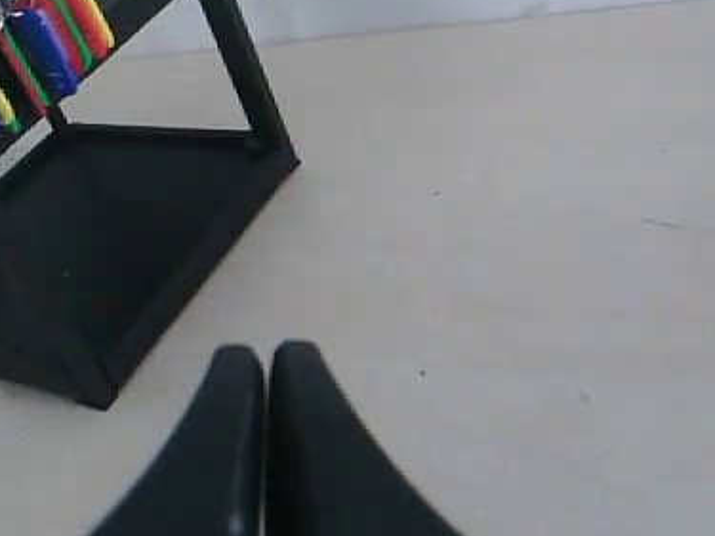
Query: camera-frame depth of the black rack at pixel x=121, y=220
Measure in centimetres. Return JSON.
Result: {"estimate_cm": 63.3}
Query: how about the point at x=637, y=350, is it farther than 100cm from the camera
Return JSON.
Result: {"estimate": false}
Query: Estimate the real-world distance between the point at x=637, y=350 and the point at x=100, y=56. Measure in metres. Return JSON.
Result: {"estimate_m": 0.285}
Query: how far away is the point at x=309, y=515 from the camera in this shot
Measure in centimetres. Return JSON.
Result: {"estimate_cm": 8.2}
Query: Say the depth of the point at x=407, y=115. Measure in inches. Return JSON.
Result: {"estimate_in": 25.8}
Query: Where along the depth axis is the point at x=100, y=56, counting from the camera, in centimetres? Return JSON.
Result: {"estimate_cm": 44.0}
